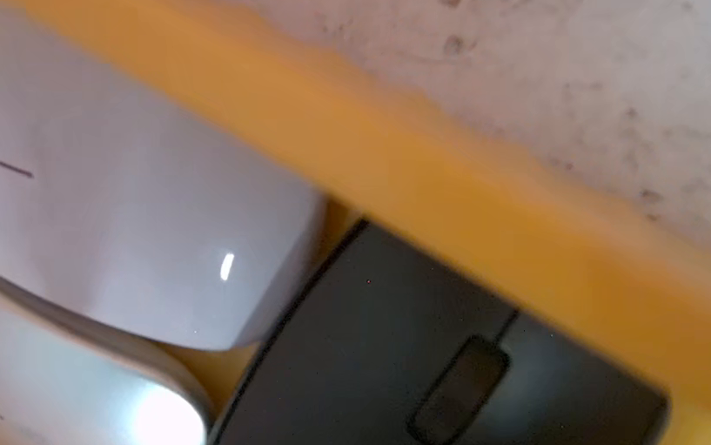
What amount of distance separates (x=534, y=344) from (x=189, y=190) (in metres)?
0.063

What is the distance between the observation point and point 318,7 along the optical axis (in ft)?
0.365

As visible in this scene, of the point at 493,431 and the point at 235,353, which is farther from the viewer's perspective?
the point at 235,353

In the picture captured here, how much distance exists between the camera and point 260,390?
0.343 ft

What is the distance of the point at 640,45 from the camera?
0.097m

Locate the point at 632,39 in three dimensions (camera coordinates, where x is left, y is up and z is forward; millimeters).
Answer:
(-39, 24, 97)

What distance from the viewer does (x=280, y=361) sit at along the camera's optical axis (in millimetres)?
103

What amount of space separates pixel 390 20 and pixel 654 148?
46mm

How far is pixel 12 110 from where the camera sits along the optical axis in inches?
4.37

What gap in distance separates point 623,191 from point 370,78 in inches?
1.77

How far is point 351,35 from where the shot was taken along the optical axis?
11.1 cm

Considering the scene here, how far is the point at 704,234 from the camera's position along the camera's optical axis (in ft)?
0.331

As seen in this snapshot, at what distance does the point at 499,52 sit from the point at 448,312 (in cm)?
4.0

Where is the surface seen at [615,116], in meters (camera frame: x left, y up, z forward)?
(-0.039, 0.015, 0.101)

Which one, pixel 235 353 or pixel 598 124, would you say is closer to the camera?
pixel 598 124

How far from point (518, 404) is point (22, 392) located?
112 millimetres

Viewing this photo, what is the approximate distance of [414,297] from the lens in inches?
3.78

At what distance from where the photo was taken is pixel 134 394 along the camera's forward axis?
0.122 m

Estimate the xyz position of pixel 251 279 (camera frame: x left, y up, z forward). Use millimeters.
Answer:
(20, -10, 110)
